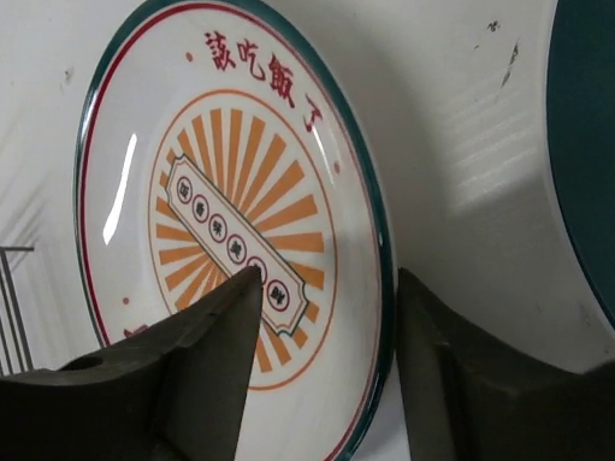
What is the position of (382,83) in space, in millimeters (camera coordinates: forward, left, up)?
(146, -24, 46)

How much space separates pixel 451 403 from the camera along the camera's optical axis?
66 millimetres

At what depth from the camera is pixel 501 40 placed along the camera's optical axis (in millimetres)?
120

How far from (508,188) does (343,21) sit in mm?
78

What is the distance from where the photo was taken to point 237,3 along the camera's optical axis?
0.494ft

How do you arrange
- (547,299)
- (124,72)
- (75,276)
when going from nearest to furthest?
1. (547,299)
2. (124,72)
3. (75,276)

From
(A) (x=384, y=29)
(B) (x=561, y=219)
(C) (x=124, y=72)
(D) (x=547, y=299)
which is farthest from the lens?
(C) (x=124, y=72)

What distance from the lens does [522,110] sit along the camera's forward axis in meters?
0.12

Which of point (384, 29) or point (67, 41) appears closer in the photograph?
point (384, 29)

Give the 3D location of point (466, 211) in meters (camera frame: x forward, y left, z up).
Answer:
(0.133, -0.046, 0.006)

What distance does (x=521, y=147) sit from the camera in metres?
0.12

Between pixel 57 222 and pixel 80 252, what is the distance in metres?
0.11

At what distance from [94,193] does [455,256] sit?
183 mm

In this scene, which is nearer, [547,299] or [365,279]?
[547,299]

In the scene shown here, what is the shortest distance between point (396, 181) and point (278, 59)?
0.176ft

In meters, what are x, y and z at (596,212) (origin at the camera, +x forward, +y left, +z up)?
(0.095, -0.061, 0.004)

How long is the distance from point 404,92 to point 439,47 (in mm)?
16

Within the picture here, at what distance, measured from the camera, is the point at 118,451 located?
0.06 meters

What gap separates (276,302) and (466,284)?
73 mm

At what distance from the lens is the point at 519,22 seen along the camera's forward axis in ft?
0.38

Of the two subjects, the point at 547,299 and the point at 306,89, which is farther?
the point at 306,89

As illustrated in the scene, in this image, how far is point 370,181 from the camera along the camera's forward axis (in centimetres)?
13.4

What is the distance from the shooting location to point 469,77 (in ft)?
0.41
